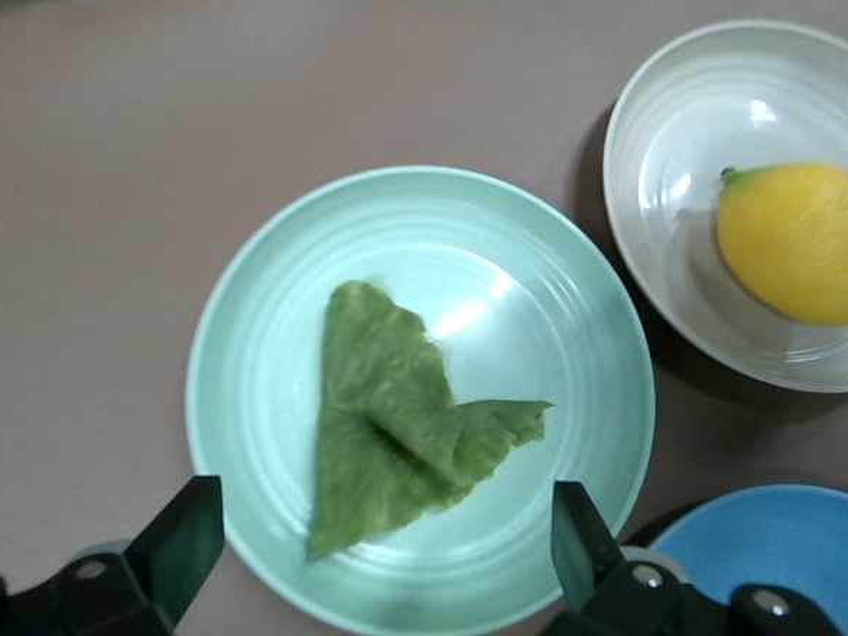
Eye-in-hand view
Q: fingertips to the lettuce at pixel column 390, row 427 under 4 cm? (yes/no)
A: No
